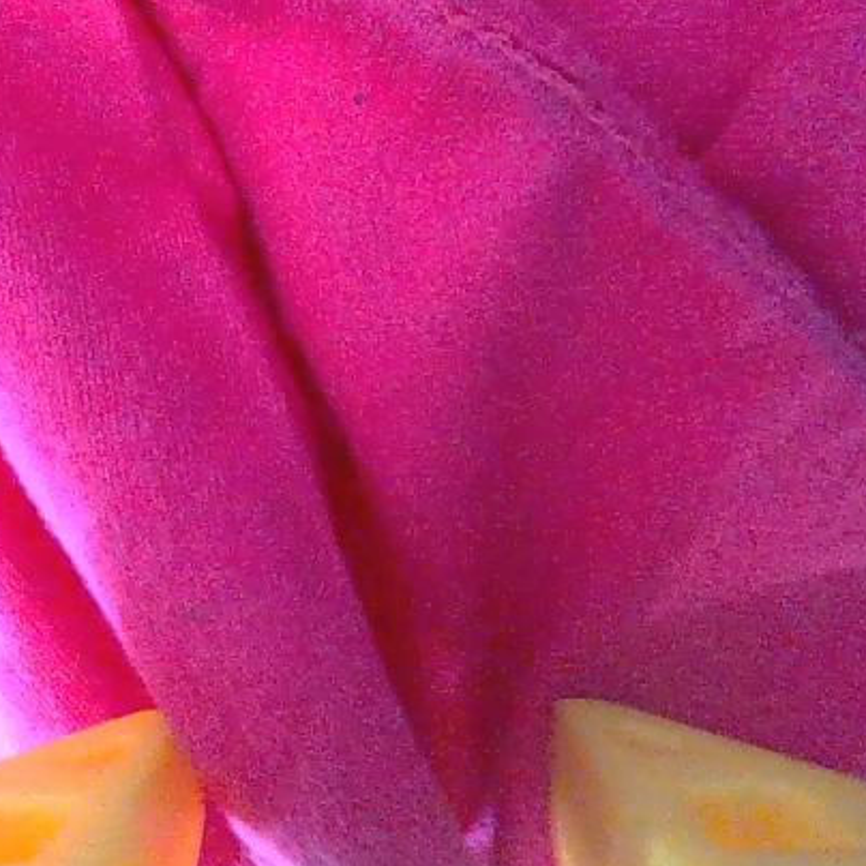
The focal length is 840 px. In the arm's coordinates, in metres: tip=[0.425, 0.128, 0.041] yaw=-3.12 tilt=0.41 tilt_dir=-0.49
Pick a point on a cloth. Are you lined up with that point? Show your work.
Cloth: at (354, 339)
Spot straight below the gripper: (374, 744)
Offset right in the picture ≈ -0.001 m
Offset up in the picture ≈ 0.045 m
Picture right, in the arm's axes = (cos(yaw), sin(yaw)) = (cos(-3.12), sin(-3.12)) = (-1.000, -0.022)
Picture up, in the arm's axes = (-sin(yaw), cos(yaw)) = (0.022, -1.000)
Move = offset right × picture right + offset up × picture up = -0.001 × (-1.000, -0.022) + 0.045 × (0.022, -1.000) = (0.002, -0.045) m
New position = tip + move = (0.425, 0.128) + (0.002, -0.045) = (0.427, 0.083) m
Length of the move = √(0.002² + (-0.045)²) = 0.045 m
Lined up (within 0.02 m)? 0.045 ≥ 0.02, so no
